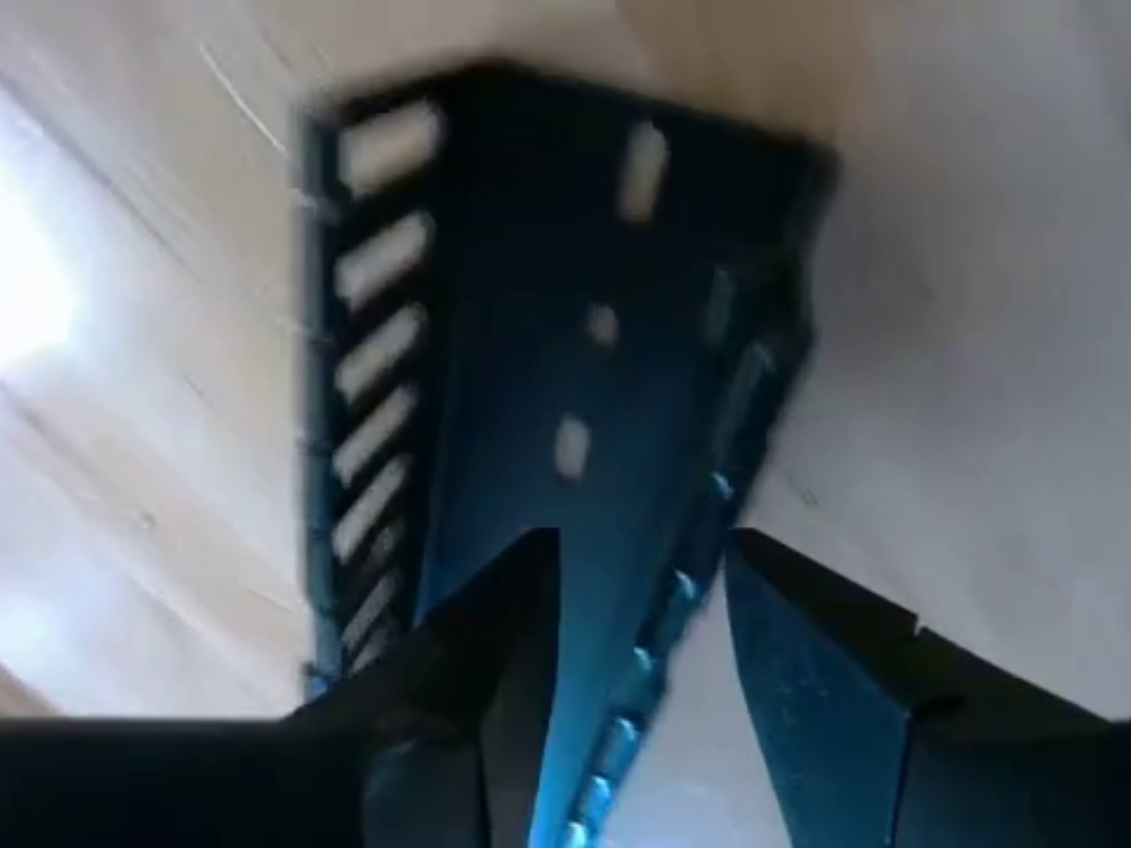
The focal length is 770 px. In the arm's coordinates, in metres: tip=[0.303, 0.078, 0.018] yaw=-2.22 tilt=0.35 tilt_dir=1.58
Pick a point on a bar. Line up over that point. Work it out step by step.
Bar: pixel (684, 554)
Going straight down, the gripper lands at: (681, 474)
Gap right in the picture ≈ 0.003 m
Gap up in the picture ≈ -0.017 m
Picture right, in the arm's axes = (cos(yaw), sin(yaw)) = (cos(-2.22), sin(-2.22)) = (-0.605, -0.797)
Picture up, in the arm's axes = (-sin(yaw), cos(yaw)) = (0.797, -0.605)
Move = gap right · picture right + gap up · picture up = 0.003 · (-0.605, -0.797) + (-0.017) · (0.797, -0.605) = (-0.015, 0.008) m
Goal = tip + move = (0.303, 0.078) + (-0.015, 0.008) = (0.288, 0.086) m
Length of the move = √((-0.015)² + 0.008²) = 0.017 m
Lined up before moving (within 0.02 m)? 0.017 < 0.02, so yes
